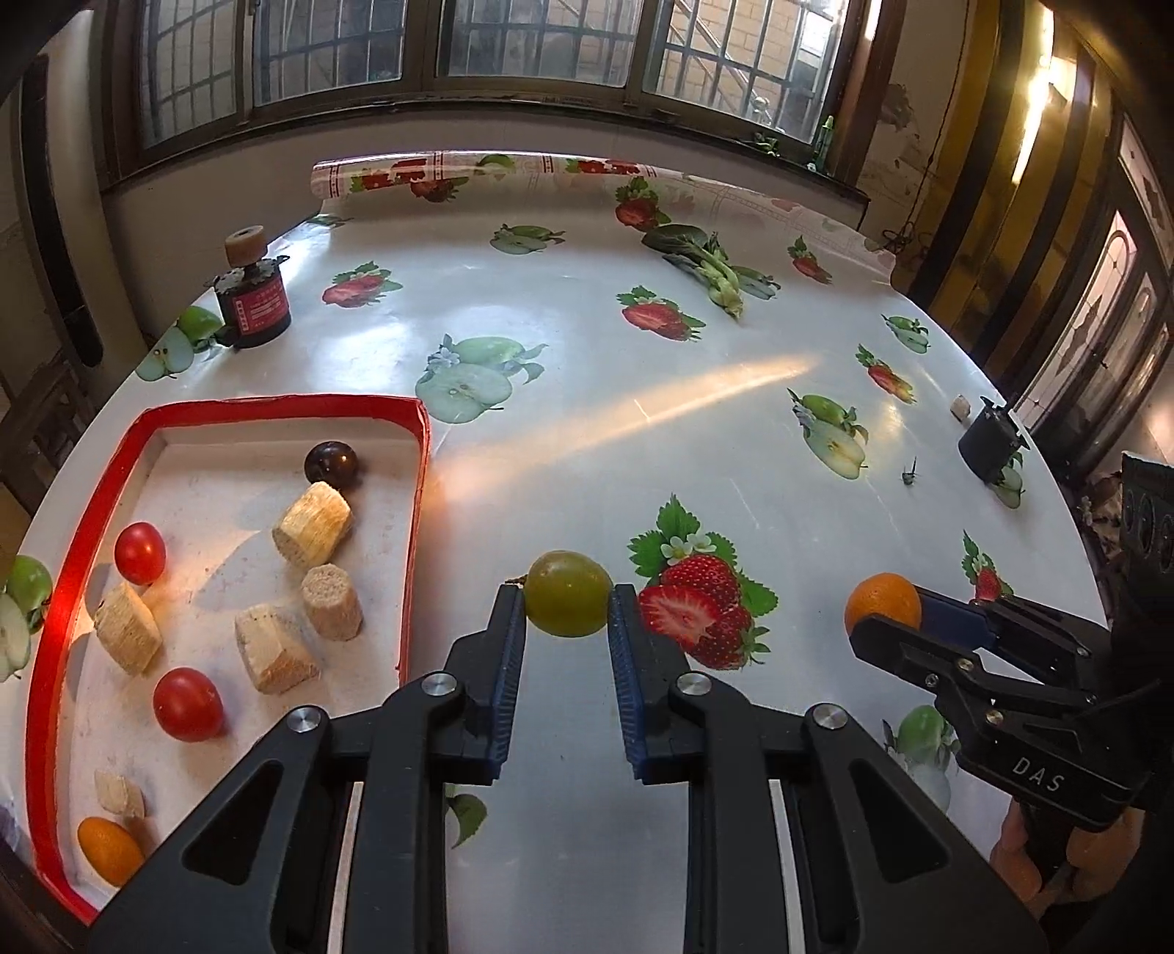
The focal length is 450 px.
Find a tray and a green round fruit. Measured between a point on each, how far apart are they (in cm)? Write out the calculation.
Tray: at (213, 472), depth ≈ 20.8 cm
Green round fruit: at (569, 588), depth ≈ 12.1 cm
Offset across the image ≈ 21.0 cm
Depth offset = 20.8 - 12.1 = 8.7 cm
Total distance = sqrt(offset across the image^2 + depth offset^2) = sqrt(21.0^2 + 8.7^2) = 22.7 cm
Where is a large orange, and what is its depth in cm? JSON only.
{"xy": [886, 594], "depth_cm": 13.8}
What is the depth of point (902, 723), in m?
0.164
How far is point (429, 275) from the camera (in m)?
0.374
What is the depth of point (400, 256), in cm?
39.7
